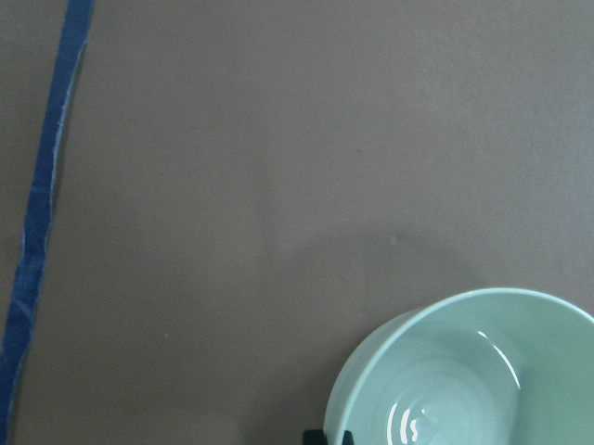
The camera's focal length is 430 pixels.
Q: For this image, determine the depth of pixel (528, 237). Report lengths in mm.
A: 194
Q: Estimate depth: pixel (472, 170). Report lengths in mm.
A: 192
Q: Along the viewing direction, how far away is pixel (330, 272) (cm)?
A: 17.9
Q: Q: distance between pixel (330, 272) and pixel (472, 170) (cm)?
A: 7.9
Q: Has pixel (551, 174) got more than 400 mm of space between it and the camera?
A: No
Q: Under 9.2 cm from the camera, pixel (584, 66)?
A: No
